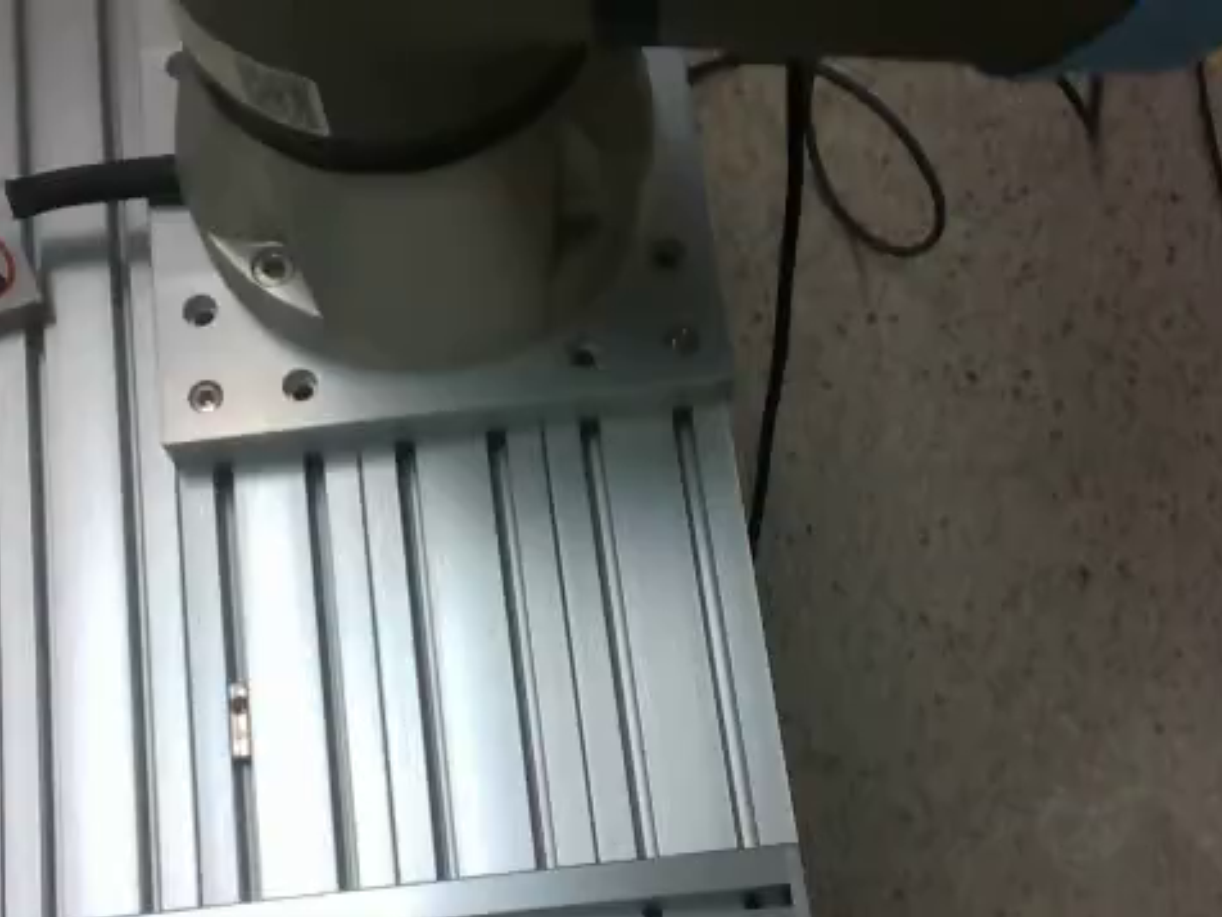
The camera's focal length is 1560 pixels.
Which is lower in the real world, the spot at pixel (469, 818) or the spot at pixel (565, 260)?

It's the spot at pixel (469, 818).

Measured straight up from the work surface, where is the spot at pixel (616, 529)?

It's 0.0 inches up.

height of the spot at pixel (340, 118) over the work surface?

Its height is 5.4 inches.

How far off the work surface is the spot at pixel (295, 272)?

Its height is 2.1 inches.

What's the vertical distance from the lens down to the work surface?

It's 18.6 inches up.

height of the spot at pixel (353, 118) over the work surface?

It's 5.4 inches up.

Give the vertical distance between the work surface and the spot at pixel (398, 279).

Its height is 2.7 inches.

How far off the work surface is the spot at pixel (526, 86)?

Its height is 5.0 inches.

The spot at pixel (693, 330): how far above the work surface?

It's 0.7 inches up.

